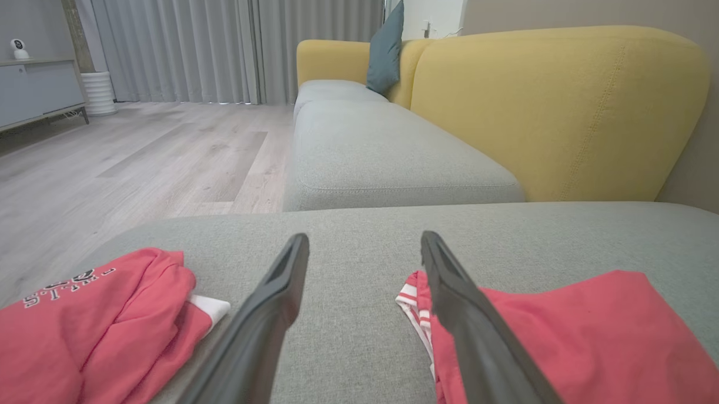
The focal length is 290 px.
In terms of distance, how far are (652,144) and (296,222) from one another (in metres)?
0.761

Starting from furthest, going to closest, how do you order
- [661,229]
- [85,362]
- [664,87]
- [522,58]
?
[522,58], [664,87], [661,229], [85,362]

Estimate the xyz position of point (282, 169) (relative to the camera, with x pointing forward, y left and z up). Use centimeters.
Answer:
(161.2, 42.6, 18.0)

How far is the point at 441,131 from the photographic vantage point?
3.344 feet

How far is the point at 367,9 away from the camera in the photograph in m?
3.315

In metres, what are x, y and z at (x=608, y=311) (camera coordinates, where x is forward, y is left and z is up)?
(0.187, -0.173, -0.076)

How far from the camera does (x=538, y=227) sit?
0.391 meters

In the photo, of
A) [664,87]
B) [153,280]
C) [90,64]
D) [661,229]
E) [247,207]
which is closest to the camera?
[153,280]

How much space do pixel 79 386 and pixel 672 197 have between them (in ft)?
3.491

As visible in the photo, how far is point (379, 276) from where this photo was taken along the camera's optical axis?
0.288 m

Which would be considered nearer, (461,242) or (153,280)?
(153,280)

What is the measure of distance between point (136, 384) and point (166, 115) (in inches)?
127.17

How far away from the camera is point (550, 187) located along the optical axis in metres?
0.667

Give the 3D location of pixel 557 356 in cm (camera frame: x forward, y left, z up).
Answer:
(16.7, -12.2, -9.6)

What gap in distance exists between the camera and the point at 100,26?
295.6cm

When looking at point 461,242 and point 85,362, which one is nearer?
point 85,362

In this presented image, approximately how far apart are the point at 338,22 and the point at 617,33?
3.340 metres

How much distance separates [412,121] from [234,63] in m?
3.003

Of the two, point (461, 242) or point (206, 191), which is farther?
point (206, 191)

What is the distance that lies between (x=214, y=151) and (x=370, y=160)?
1.509 m

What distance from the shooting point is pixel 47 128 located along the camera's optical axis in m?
2.173

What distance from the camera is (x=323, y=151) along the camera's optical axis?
734mm

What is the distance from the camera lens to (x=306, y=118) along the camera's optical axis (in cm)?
114.4
